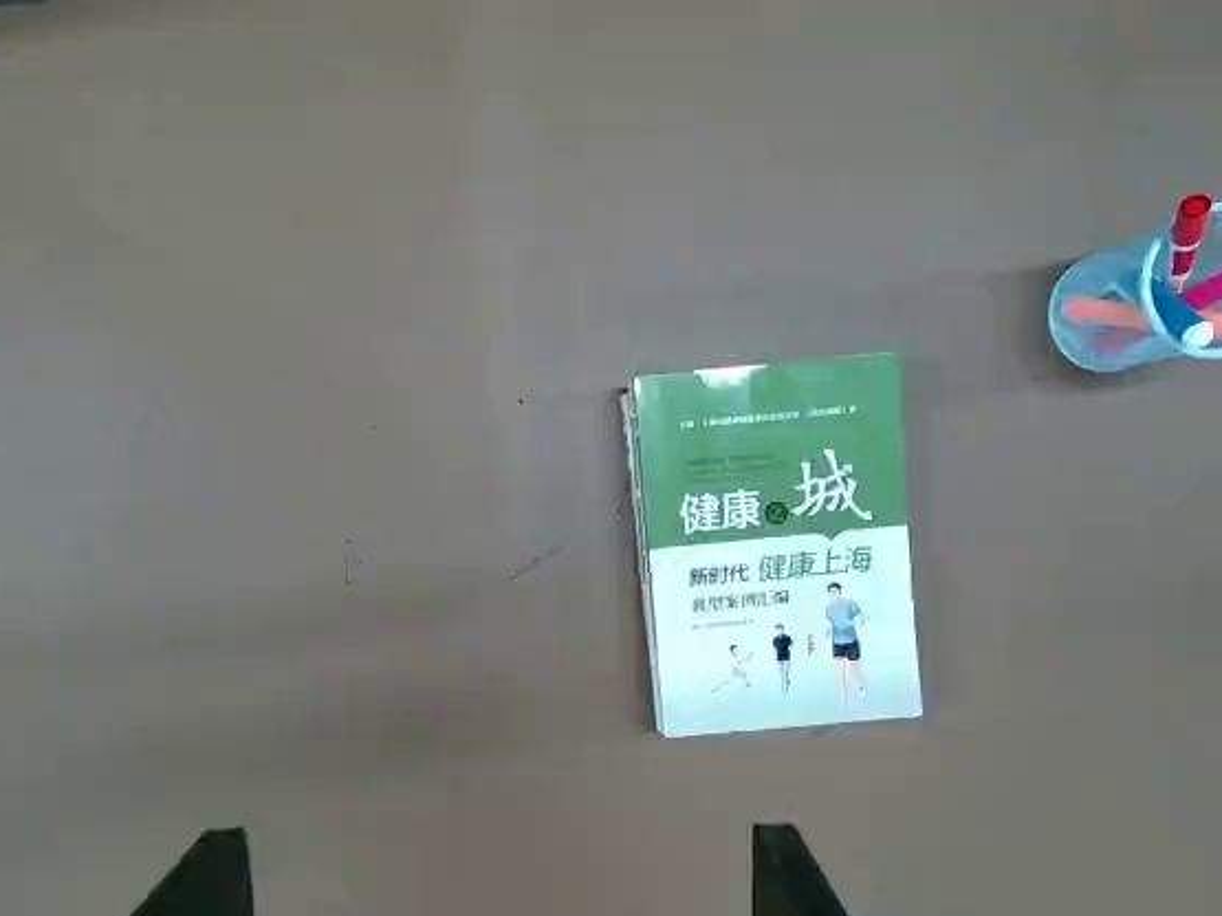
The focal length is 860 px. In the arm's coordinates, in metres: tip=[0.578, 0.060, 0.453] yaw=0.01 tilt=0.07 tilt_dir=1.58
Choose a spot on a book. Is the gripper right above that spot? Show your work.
Book: pixel (769, 511)
Spot straight below the gripper: (546, 579)
Offset right in the image ≈ 0.147 m
Offset up in the image ≈ 0.047 m
Image right, in the arm's axes = (cos(yaw), sin(yaw)) = (cos(0.01), sin(0.01)) = (1.000, 0.010)
Image up, in the arm's axes = (-sin(yaw), cos(yaw)) = (-0.010, 1.000)
Move = offset right × image right + offset up × image up = 0.147 × (1.000, 0.010) + 0.047 × (-0.010, 1.000) = (0.147, 0.048) m
Goal = tip + move = (0.578, 0.060) + (0.147, 0.048) = (0.725, 0.108) m
Distance to move = √(0.147² + 0.048²) = 0.155 m
Lined up (within 0.02 m)? 0.155 ≥ 0.02, so no
